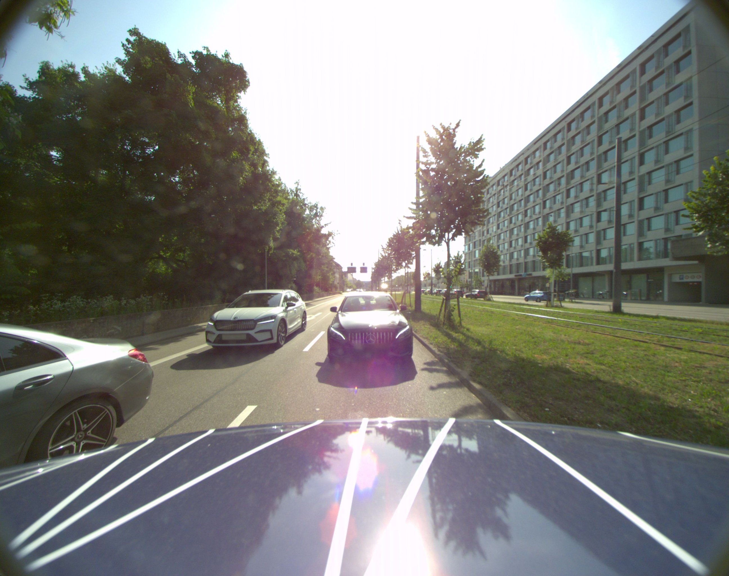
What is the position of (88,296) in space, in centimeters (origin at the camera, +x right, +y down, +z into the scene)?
(-897, 17, 829)

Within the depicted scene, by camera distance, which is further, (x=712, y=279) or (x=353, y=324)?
(x=712, y=279)

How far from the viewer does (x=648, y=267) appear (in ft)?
105

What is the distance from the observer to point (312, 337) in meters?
9.02

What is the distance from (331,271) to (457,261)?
31973 mm

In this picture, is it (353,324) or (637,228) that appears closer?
(353,324)

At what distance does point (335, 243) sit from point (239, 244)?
22.0 metres

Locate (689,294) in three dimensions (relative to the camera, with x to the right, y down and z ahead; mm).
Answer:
(39674, 480, 31386)

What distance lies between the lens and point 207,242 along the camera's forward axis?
21361 mm

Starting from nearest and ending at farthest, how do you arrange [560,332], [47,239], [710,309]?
[560,332], [47,239], [710,309]

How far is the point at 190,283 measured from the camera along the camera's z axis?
521 inches

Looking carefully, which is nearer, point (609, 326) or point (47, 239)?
point (609, 326)

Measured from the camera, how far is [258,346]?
625 cm

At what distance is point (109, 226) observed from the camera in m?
8.55

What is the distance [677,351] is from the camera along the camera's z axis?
6.18 metres

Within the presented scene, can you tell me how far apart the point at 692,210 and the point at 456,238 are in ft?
33.6

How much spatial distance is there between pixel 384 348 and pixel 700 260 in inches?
1606

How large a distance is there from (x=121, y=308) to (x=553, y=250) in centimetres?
2514

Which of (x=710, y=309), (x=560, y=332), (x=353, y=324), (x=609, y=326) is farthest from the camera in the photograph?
(x=710, y=309)

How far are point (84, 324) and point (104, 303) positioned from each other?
185 cm

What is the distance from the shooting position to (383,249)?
95.6 ft

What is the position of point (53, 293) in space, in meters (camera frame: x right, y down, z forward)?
(-9.30, 0.08, 7.62)

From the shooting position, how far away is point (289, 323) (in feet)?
25.4
